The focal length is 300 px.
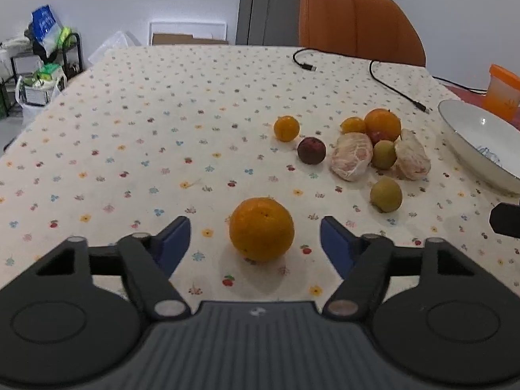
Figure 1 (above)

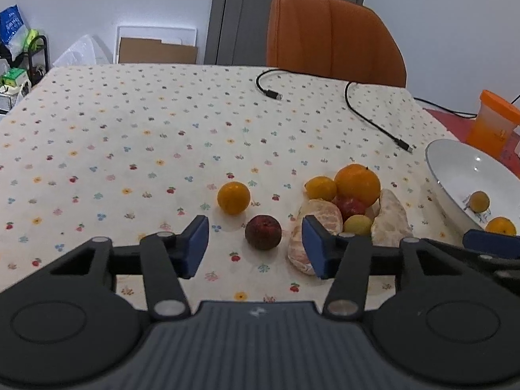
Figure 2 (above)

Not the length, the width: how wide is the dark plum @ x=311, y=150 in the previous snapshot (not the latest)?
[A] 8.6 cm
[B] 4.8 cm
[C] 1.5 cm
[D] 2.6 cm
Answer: [D] 2.6 cm
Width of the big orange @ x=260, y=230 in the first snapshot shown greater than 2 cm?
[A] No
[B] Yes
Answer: [B] Yes
